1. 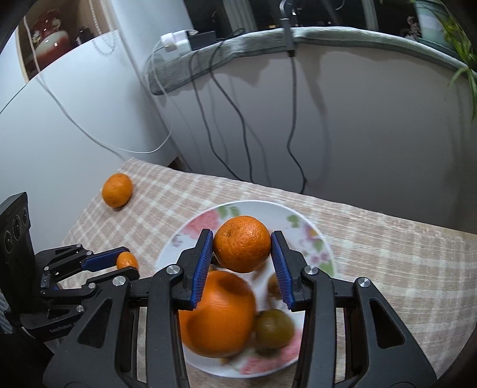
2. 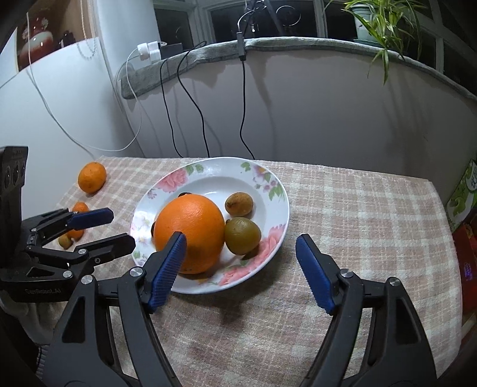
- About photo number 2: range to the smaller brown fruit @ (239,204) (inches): 7.7
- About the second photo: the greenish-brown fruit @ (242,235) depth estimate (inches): 5.7
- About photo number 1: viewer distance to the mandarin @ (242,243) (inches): 4.1
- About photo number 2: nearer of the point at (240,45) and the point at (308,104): point at (240,45)
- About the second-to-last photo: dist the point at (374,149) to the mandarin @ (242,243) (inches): 13.2
